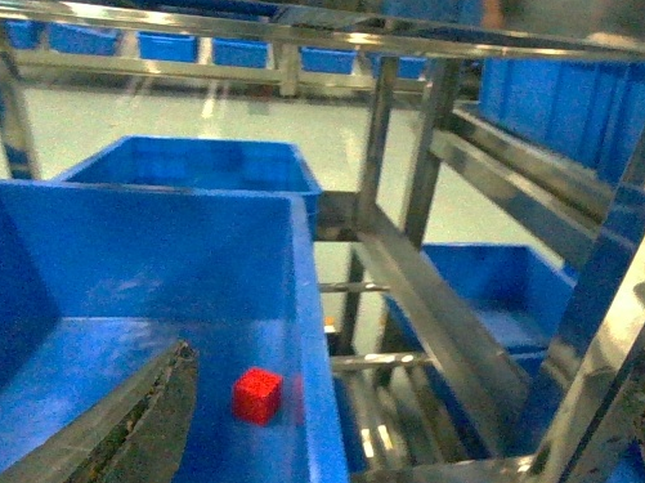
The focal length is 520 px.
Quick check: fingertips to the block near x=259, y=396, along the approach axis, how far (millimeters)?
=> Looks like 264 millimeters.
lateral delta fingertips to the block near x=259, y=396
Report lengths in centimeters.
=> About 11.3 centimeters left, I think.
